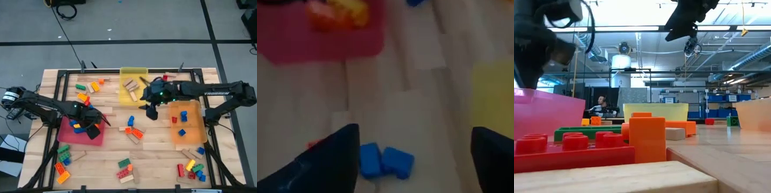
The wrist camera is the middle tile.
A grasp on the small blue brick at (385, 161) requires a jaw opening of about 1.3in.
Measured from the camera, the small blue brick at (385, 161) is 11.7in away.
